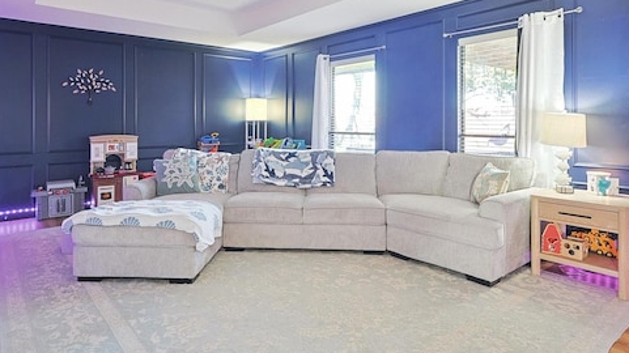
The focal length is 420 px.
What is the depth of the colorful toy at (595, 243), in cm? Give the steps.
Opposite edges: (567, 236), (617, 248)
Actual span ≈ 40.6 cm
Span in the image = √((617 − 567)² + (248 − 236)²) = 51 px
Distance from the camera = focal length × actual span / span in the image = 420 × 40.6 / 51 = 334.4 cm
